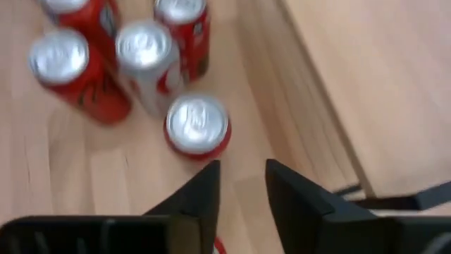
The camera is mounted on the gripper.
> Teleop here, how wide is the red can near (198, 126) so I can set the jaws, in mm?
59
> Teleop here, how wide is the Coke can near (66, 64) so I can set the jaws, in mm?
55
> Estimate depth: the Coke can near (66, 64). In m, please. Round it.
0.21
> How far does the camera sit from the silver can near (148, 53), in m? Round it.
0.22
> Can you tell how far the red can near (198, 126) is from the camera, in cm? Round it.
20
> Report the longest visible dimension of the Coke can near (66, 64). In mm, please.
127
